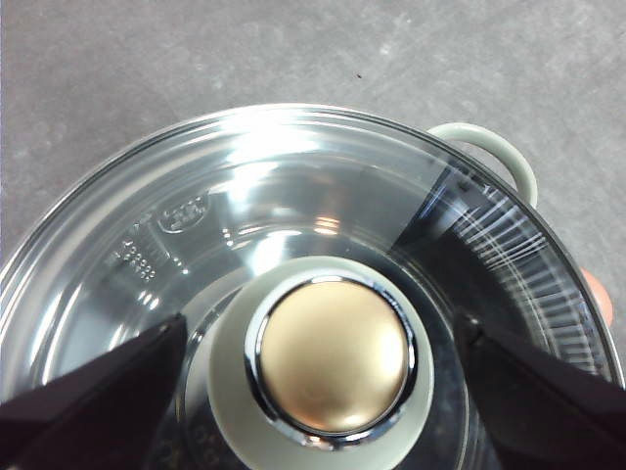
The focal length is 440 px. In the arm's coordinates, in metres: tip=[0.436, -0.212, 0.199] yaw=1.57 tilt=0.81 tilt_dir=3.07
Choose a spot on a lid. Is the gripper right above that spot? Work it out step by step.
Lid: pixel (236, 193)
Where the gripper would land: (320, 325)
Error right in the image ≈ -0.037 m
Error up in the image ≈ 0.080 m
Image right, in the arm's axes = (cos(yaw), sin(yaw)) = (cos(1.57), sin(1.57)) = (0.001, 1.000)
Image up, in the arm's axes = (-sin(yaw), cos(yaw)) = (-1.000, 0.001)
Move = error right * image right + error up * image up = -0.037 * (0.001, 1.000) + 0.080 * (-1.000, 0.001) = (-0.080, -0.037) m
Target = tip + move = (0.436, -0.212) + (-0.080, -0.037) = (0.356, -0.249) m
Distance to move = sqrt((-0.080)^2 + (-0.037)^2) = 0.088 m
Lined up (within 0.02 m)? 0.088 >= 0.02, so no
